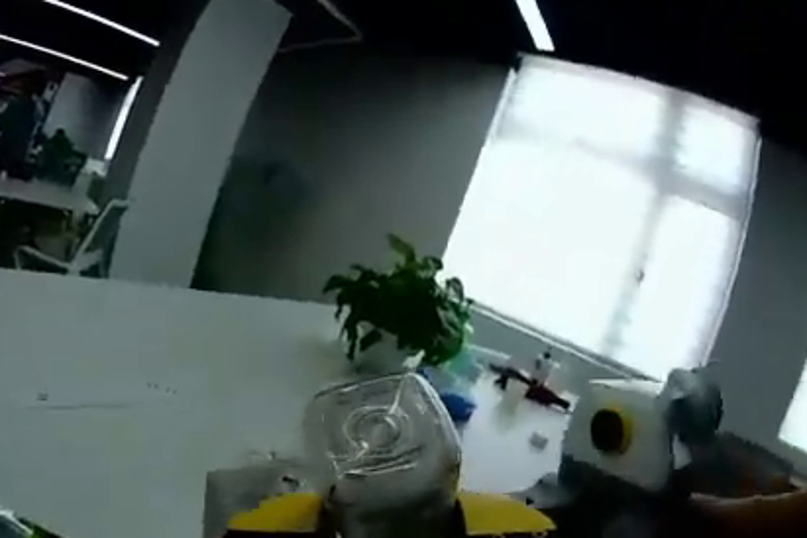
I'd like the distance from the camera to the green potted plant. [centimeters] 105.1
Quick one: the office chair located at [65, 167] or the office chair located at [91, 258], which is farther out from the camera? office chair located at [65, 167]
